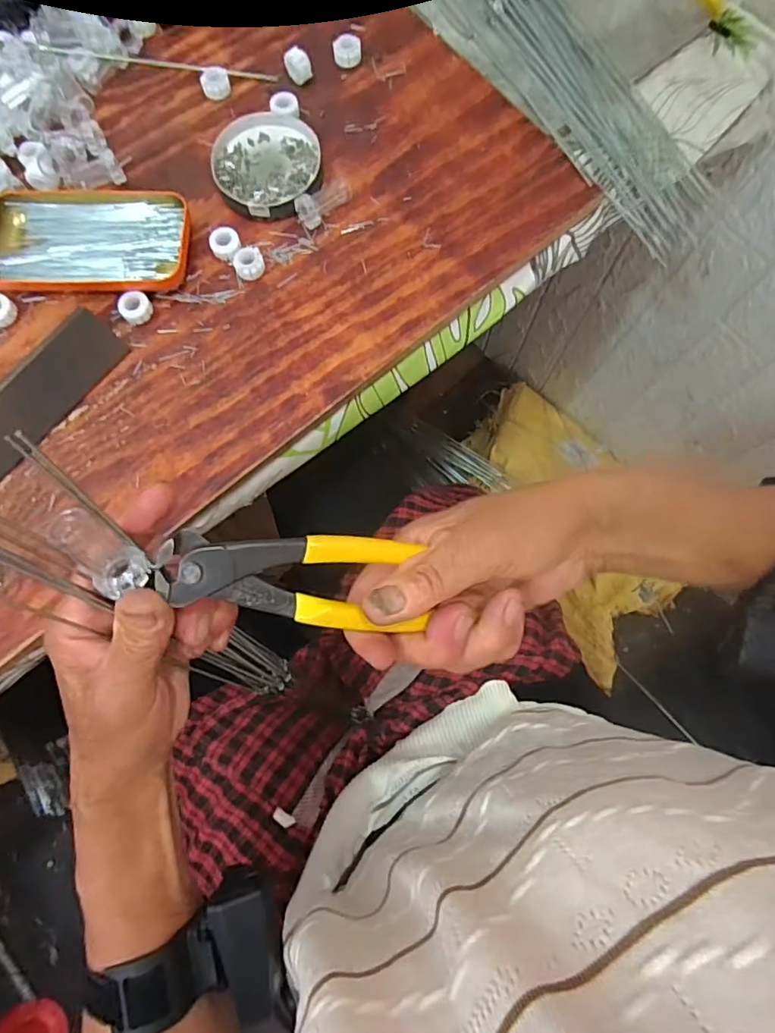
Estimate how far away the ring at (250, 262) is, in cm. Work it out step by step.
Opposite edges: (248, 246), (248, 282)
True size ≈ 2.6 cm
Size in the image = 282 - 246 = 36 px
Focal length ≈ 550 px
Distance from the camera = focal length · true size / size in the image = 550 · 2.6 / 36 = 39.7 cm
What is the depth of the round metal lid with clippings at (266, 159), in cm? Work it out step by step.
Opposite edges: (210, 165), (321, 165)
True size ≈ 8.5 cm
Size in the image = 321 - 210 = 111 px
Distance from the camera = focal length · true size / size in the image = 550 · 8.5 / 111 = 42.1 cm
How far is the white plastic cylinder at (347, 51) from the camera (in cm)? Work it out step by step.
Opposite edges: (347, 33), (347, 70)
True size ≈ 3.0 cm
Size in the image = 70 - 33 = 37 px
Distance from the camera = focal length · true size / size in the image = 550 · 3.0 / 37 = 44.6 cm
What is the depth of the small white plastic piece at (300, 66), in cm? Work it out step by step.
Opposite edges: (291, 47), (305, 84)
True size ≈ 3.2 cm
Size in the image = √((305 - 291)² + (84 - 47)²) = 40 px
Distance from the camera = focal length · true size / size in the image = 550 · 3.2 / 40 = 44.0 cm
